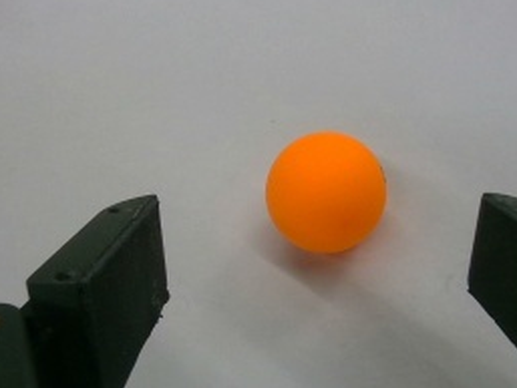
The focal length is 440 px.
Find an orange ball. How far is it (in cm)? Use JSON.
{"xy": [324, 191], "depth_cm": 13.2}
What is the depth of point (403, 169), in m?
0.168
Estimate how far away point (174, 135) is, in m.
0.201
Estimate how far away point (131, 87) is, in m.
0.226
